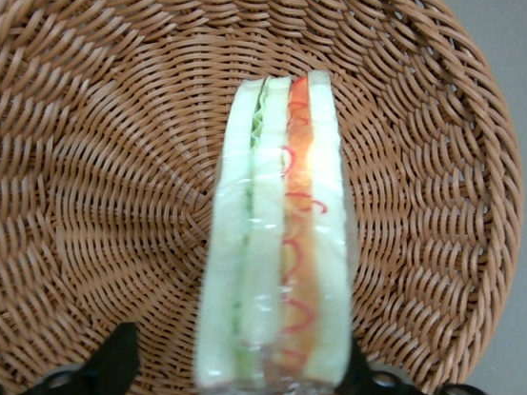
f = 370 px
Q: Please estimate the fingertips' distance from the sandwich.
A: 6 cm
